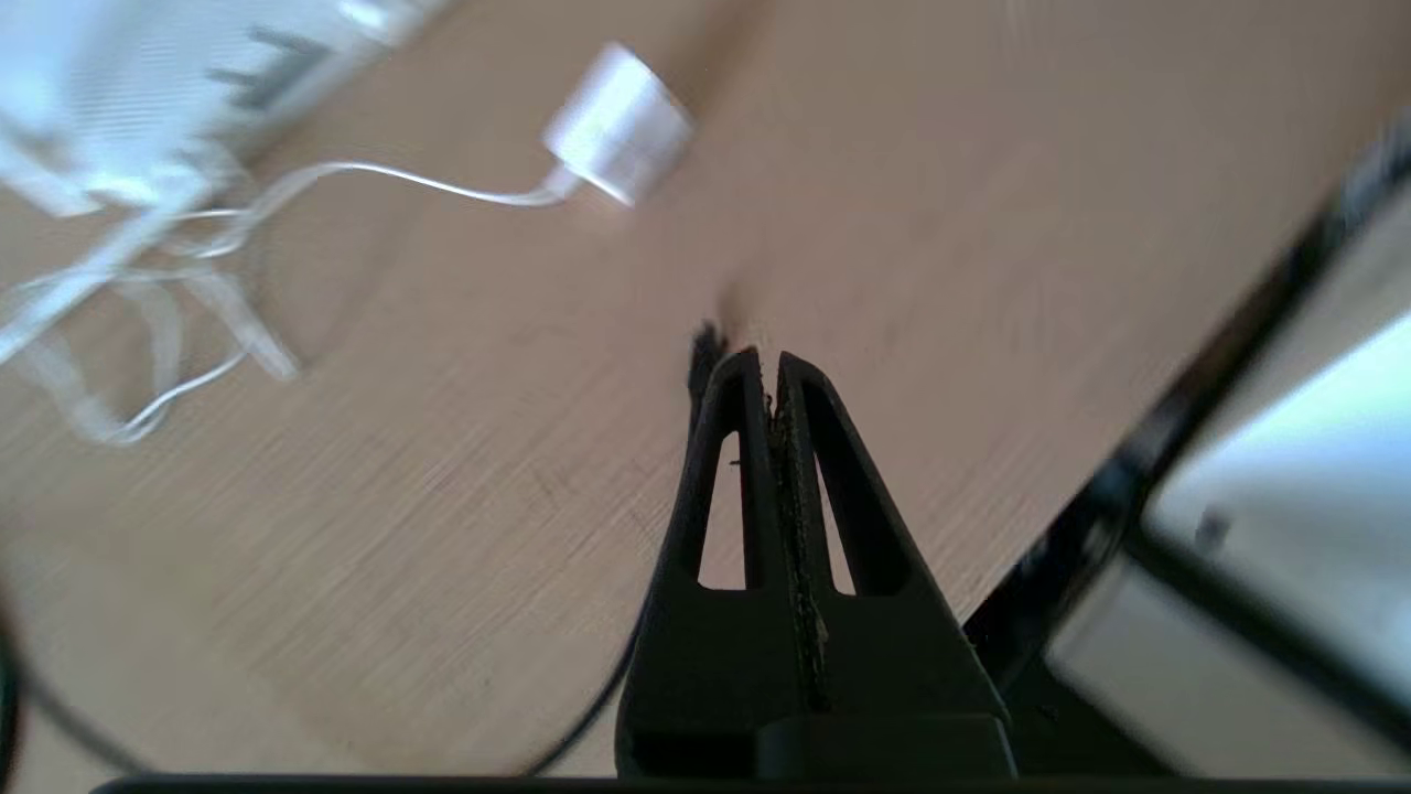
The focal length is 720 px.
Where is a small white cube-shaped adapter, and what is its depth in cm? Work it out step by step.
Location: (620, 130)
Endpoints: (585, 179), (659, 78)
Apparent span = √((659 − 585)² + (179 − 78)²) = 125 px
Real span ≈ 5.6 cm
Depth = focal length × real span ÷ apparent span = 720 × 5.6 ÷ 125 = 32.3 cm
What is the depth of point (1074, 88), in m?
0.359
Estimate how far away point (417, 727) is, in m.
0.323
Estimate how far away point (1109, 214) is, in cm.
33.9
